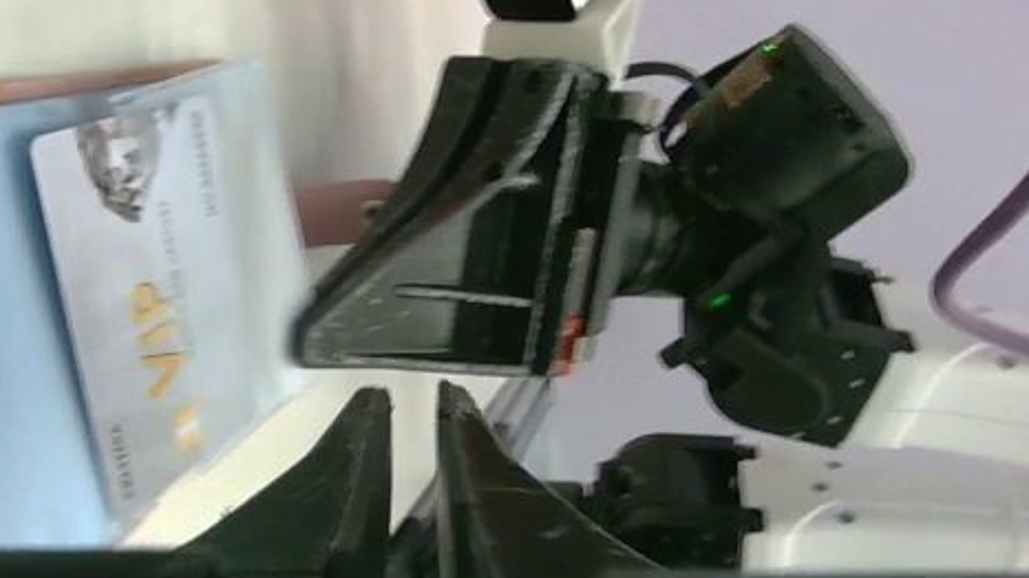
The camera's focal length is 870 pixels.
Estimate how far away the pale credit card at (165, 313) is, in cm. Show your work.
Actual size ≈ 9.6 cm
Endpoints: (116, 96), (199, 464)
Size in pixels = √((199 − 116)² + (464 − 96)²) = 377 px
Depth = focal length × actual size / size in pixels = 870 × 9.6 / 377 = 22.2 cm
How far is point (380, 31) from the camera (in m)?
0.395
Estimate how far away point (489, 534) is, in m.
0.083
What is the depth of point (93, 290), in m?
0.189
